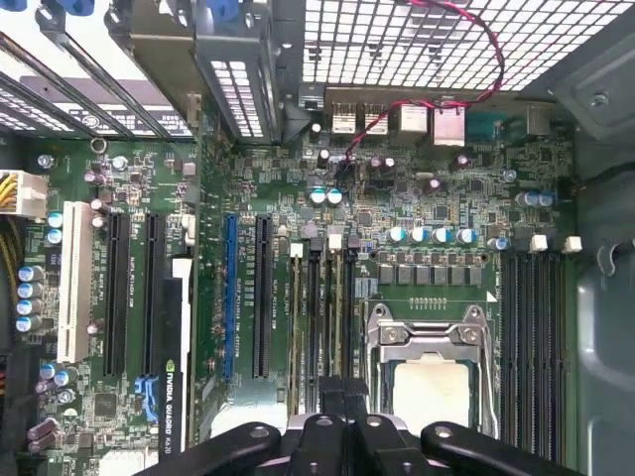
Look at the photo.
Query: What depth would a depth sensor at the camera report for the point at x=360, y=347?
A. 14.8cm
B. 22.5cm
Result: B
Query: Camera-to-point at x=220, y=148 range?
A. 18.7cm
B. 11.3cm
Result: A
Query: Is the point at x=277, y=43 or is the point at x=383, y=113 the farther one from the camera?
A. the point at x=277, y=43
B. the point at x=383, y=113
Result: B
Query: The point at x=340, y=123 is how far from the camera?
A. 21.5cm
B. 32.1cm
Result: A
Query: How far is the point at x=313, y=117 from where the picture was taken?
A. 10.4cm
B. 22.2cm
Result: B
